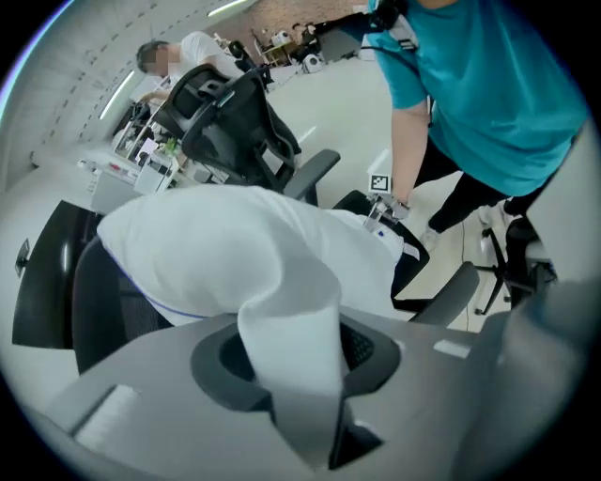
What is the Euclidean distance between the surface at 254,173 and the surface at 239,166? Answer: About 12.7 centimetres.
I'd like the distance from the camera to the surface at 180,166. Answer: About 106.7 centimetres.
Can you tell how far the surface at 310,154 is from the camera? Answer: About 149.9 centimetres.
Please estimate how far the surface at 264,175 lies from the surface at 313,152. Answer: About 96.0 centimetres.
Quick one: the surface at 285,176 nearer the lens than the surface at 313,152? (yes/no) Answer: Yes.
